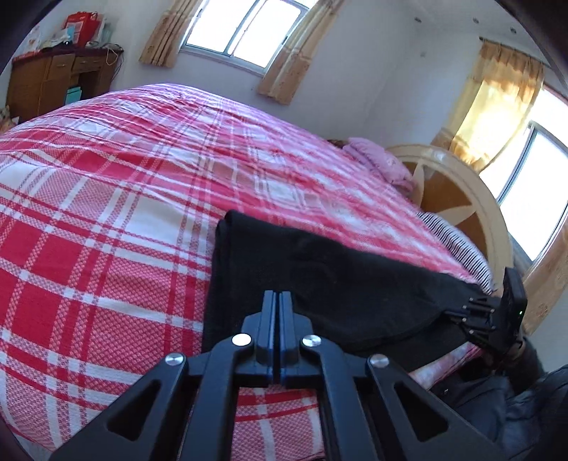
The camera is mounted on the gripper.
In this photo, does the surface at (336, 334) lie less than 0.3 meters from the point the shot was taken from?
yes
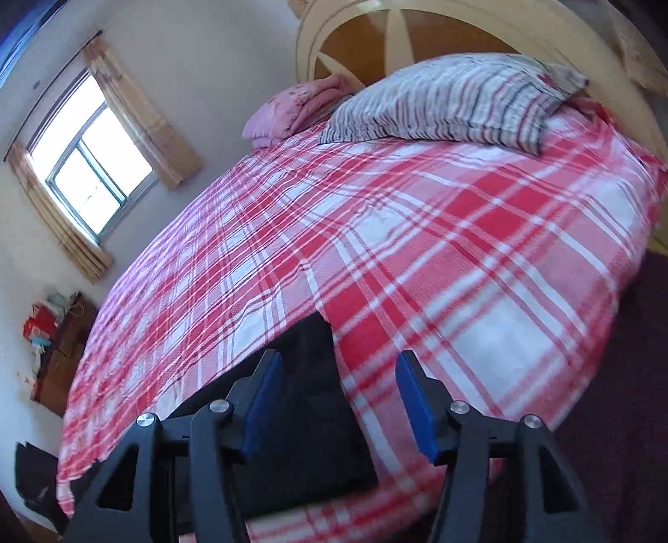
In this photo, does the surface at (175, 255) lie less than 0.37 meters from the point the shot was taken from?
no
